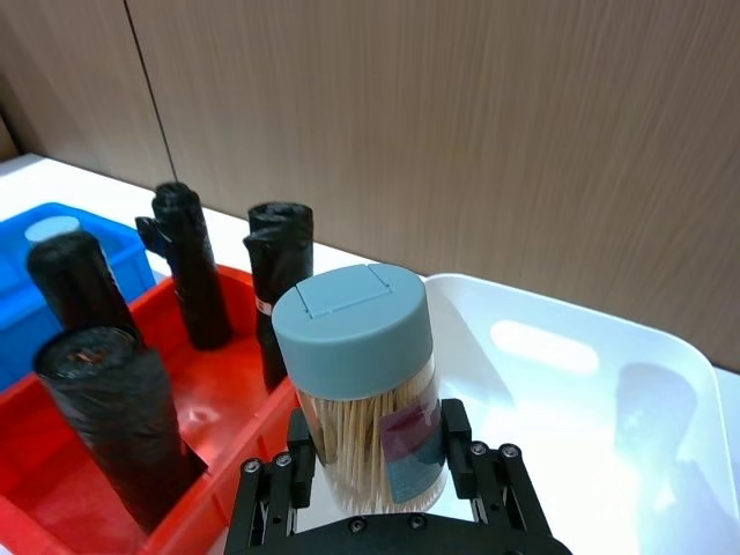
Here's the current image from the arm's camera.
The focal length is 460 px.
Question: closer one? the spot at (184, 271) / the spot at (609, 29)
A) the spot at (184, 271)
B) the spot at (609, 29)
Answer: B

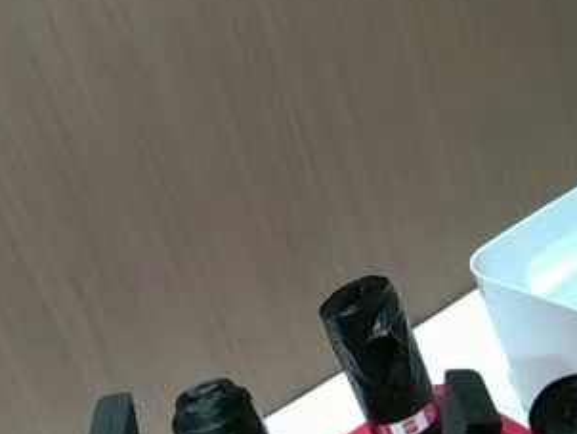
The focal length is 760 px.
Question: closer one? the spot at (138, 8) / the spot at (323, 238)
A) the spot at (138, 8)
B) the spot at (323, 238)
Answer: A

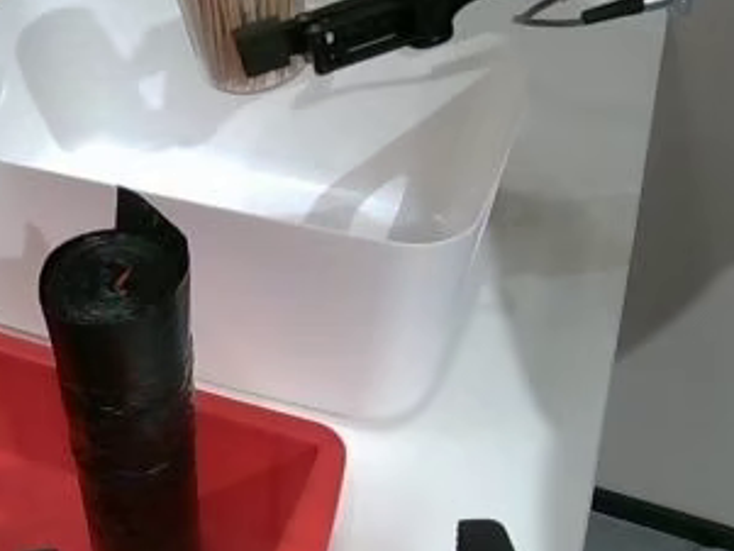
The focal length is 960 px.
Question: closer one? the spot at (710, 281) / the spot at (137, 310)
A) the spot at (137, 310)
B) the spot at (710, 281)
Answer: A

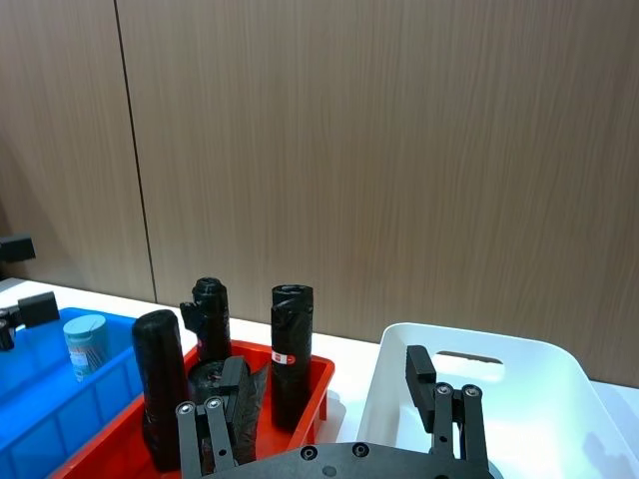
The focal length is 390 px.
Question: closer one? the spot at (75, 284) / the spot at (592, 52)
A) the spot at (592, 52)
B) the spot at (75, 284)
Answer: A

